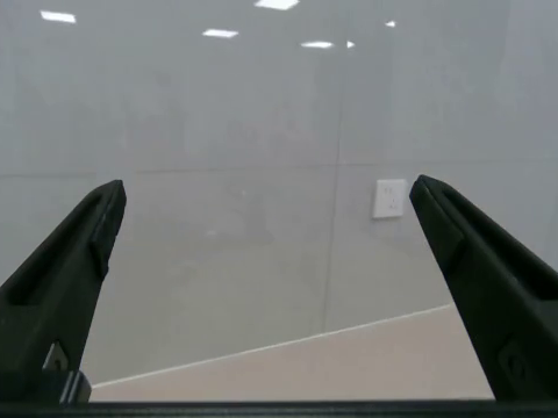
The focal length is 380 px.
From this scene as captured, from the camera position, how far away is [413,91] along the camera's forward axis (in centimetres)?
89.2

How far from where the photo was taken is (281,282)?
2.739ft

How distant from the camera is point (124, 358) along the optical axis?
0.686 m

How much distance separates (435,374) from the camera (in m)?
0.851

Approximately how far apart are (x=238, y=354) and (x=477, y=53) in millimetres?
894

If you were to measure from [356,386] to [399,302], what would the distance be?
325 mm

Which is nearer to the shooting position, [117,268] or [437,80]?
[117,268]

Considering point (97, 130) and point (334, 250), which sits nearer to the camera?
point (97, 130)

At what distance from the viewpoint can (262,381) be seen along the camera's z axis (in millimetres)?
750

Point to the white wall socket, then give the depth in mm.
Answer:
(390, 199), 943 mm

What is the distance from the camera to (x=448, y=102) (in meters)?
0.948

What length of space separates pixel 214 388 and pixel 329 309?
0.334 m

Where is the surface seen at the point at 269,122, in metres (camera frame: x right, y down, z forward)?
(-0.020, -0.168, 0.743)

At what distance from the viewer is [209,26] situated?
64.6cm

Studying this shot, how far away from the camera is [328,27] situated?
75.4 centimetres

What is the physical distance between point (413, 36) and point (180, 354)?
832 mm

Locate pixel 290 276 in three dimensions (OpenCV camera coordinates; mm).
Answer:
(24, 150, 842)
